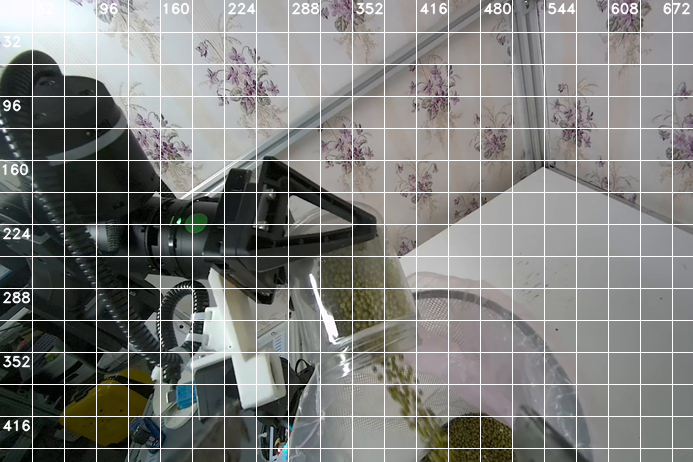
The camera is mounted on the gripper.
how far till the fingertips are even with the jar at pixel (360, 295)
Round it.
0.10 metres in the pointing direction.

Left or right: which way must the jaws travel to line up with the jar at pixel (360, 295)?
Left, judging by the image.

